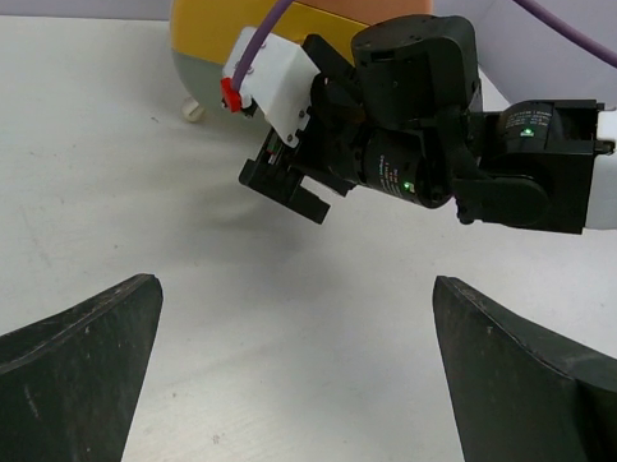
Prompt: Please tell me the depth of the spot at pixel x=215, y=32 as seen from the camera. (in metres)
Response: 0.435 m.

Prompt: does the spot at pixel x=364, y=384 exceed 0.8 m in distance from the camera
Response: No.

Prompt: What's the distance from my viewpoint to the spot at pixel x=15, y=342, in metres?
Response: 0.094 m.

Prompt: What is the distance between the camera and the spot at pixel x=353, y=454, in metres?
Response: 0.396 m.

